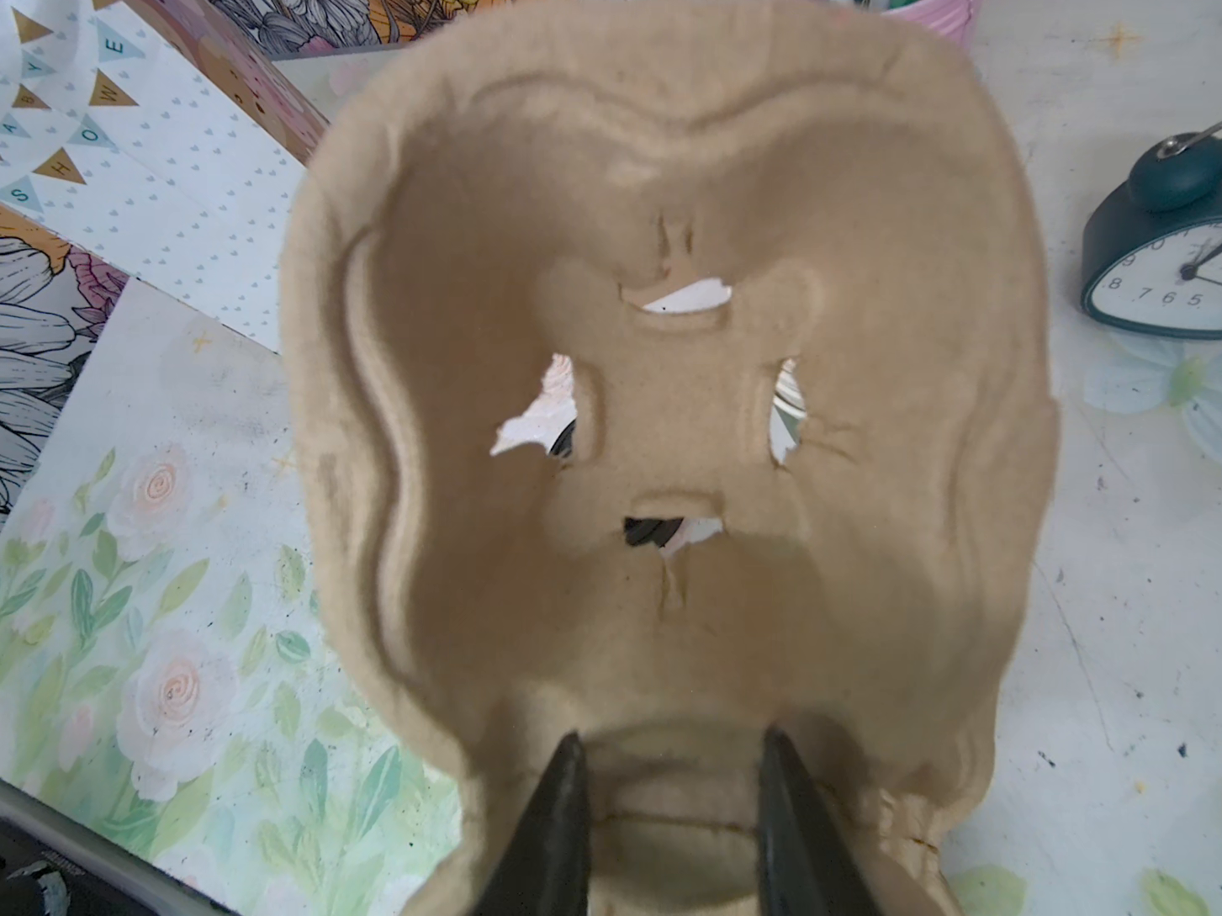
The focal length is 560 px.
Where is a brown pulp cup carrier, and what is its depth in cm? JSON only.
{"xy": [582, 156], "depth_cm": 7.6}
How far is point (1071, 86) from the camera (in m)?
0.389
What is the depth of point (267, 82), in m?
0.356
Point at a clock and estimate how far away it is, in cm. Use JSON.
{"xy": [1192, 258], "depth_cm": 27.6}
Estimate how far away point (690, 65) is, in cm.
7.0
